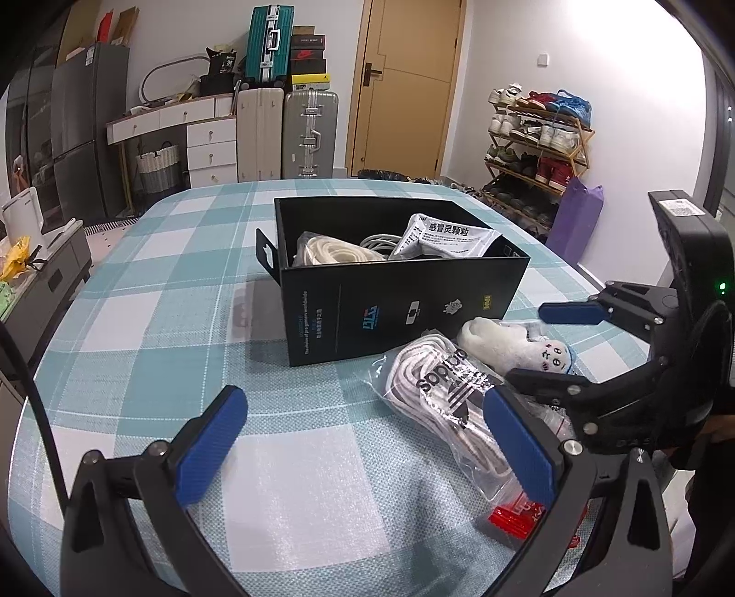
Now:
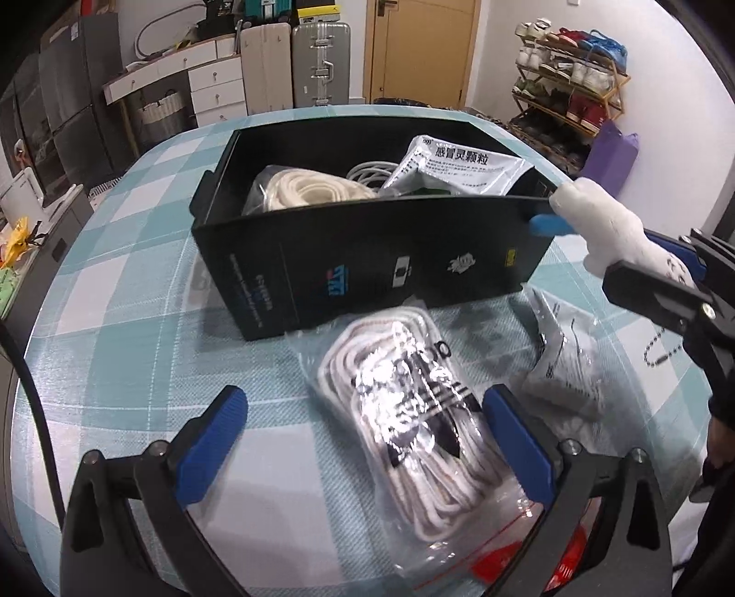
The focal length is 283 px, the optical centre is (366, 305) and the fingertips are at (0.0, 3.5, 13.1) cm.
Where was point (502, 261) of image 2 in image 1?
[481, 305]
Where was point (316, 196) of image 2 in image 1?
[343, 258]
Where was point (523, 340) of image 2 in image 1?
[502, 359]
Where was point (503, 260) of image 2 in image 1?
[482, 304]
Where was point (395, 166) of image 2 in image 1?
[399, 238]
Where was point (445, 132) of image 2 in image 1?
[433, 209]
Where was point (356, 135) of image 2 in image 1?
[366, 212]
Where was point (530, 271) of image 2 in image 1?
[503, 312]
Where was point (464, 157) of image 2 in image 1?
[451, 231]
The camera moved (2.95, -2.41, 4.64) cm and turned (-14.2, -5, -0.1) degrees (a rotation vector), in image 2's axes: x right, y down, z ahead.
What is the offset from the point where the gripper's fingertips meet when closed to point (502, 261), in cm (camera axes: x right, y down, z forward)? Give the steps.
In image 1: (481, 305)
Lens distortion: too large to triangulate
Depth ≈ 13.7 cm
Right of the camera ≈ 7.3 cm
Down from the camera ≈ -2.4 cm
From the fingertips = (right, down, depth) - fingertips = (7.3, -2.4, 13.7) - (0.0, 3.5, 13.1) = (7.3, -5.9, 0.6) cm
Would the fingertips close on that exact spot? no
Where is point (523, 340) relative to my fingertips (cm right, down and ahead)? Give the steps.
In image 1: (502, 359)
Lens distortion: too large to triangulate
Depth ≈ 14.6 cm
Right of the camera ≈ 9.2 cm
Down from the camera ≈ 2.0 cm
From the fingertips = (right, down, depth) - fingertips = (9.2, 2.0, 14.6) - (0.0, 3.5, 13.1) = (9.2, -1.5, 1.5) cm
Would the fingertips close on that exact spot? no
